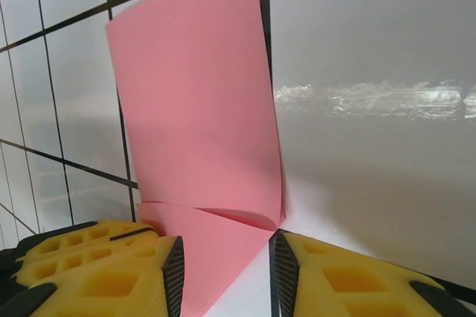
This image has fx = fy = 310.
In the direction the gripper is pointing, how far off is the sheet at (196,101), in cm?
=> 5.7 cm
Gripper-frame vertical error to the sheet at (196,101), in cm?
=> up 2.6 cm
Sideways move to line up with the sheet at (196,101), please. (Unit: cm)
=> left 1.3 cm
